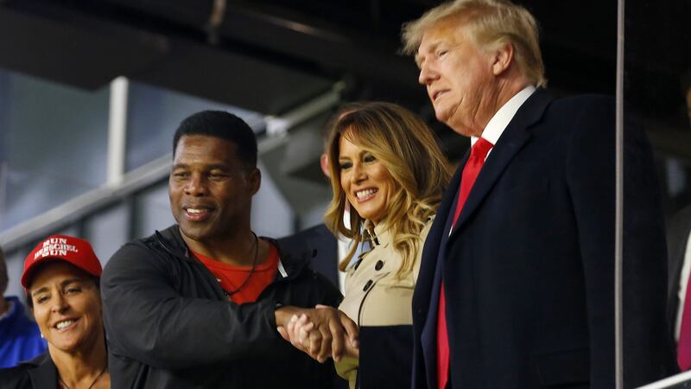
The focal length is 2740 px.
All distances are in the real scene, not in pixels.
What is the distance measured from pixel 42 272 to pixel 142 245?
54.1 inches

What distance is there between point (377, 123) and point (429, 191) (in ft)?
0.96

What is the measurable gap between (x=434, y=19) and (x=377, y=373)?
2.88ft

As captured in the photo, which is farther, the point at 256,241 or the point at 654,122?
the point at 256,241

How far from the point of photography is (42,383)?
329 inches

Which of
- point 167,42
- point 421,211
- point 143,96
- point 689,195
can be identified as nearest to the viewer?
point 689,195

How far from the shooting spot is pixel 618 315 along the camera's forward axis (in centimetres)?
539

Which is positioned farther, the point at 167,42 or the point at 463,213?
the point at 167,42

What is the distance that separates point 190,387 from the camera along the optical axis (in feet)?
23.0

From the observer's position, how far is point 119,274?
23.8 ft

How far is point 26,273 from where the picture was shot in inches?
344

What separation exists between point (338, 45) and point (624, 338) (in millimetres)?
12869

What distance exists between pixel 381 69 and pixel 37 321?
32.0 ft

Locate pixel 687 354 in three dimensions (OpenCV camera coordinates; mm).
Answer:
(638, 299, 5121)

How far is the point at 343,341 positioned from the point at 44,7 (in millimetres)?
11121

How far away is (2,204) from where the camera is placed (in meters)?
17.5

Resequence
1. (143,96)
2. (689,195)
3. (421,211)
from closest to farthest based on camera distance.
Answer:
(689,195) → (421,211) → (143,96)

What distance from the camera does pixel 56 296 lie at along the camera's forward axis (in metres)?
8.62

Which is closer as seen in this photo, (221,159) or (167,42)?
(221,159)

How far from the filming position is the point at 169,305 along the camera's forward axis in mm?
6930

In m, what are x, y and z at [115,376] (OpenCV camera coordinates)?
(-0.61, 0.48, 7.28)

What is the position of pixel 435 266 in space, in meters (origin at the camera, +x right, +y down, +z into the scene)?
(0.20, 0.16, 6.21)

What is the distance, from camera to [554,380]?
18.2ft
